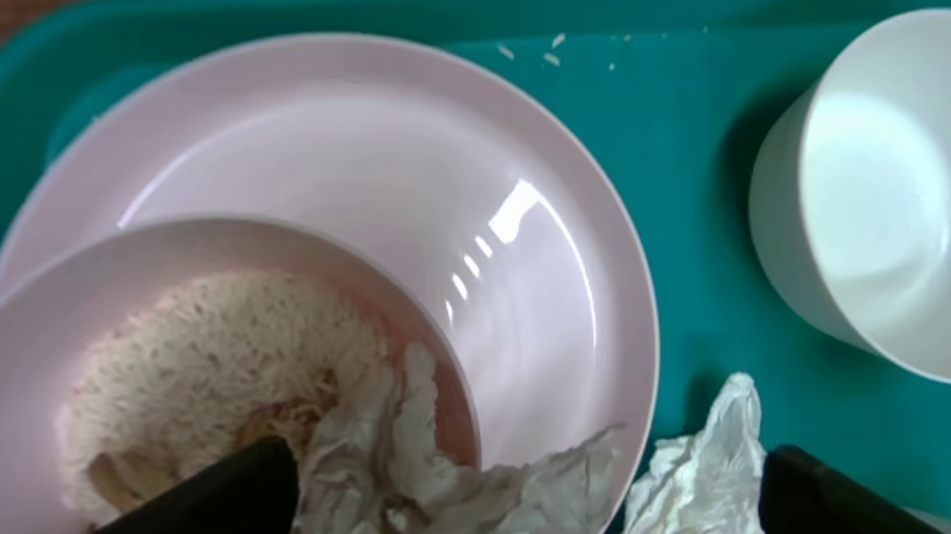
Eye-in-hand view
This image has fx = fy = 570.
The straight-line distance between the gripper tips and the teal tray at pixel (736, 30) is 19.3 cm.
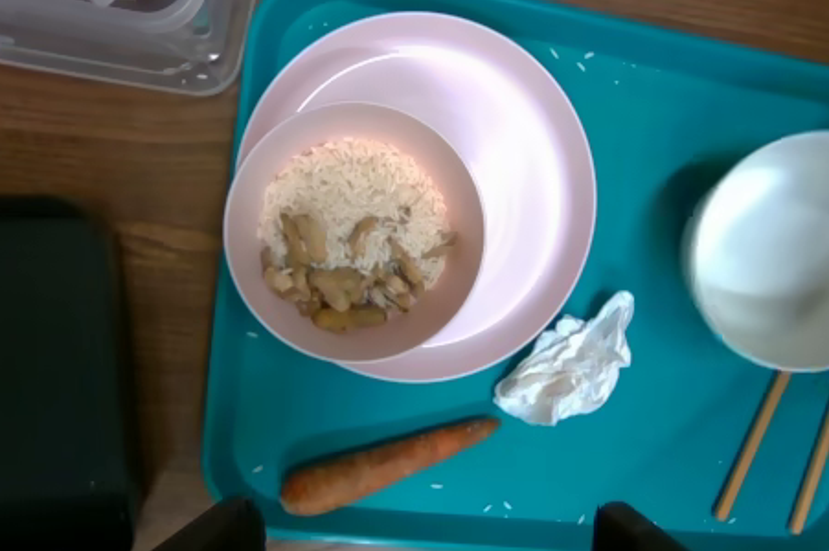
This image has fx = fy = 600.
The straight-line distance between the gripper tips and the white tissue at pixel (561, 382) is 24.5 cm.
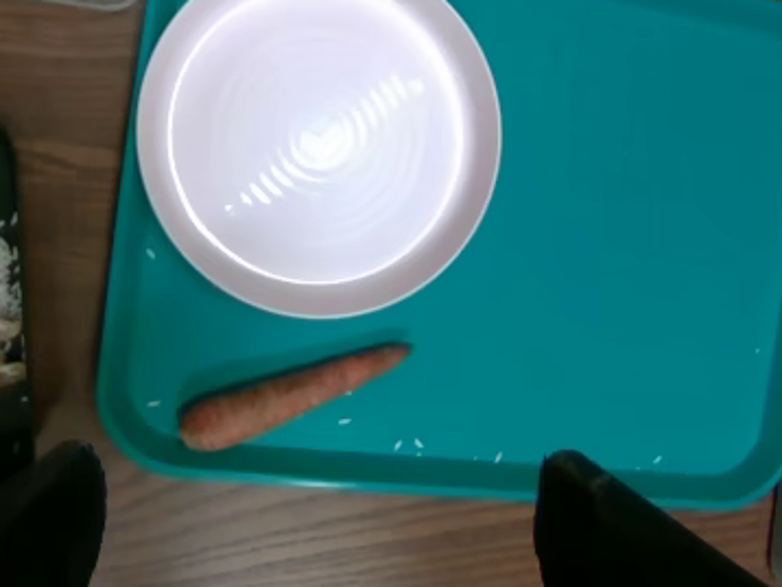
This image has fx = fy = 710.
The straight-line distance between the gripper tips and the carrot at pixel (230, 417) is 27.2 cm.
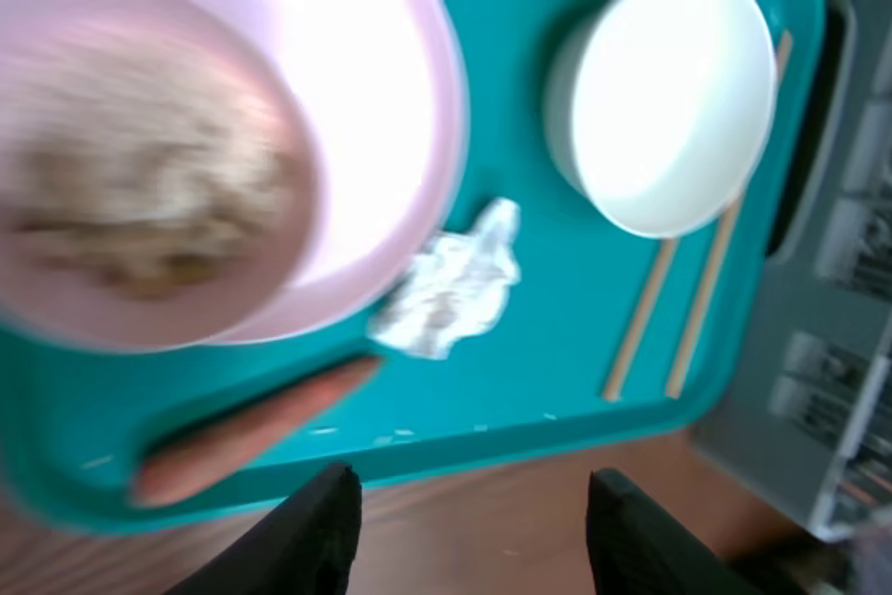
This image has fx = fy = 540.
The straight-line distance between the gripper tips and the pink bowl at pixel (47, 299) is 17.8 cm.
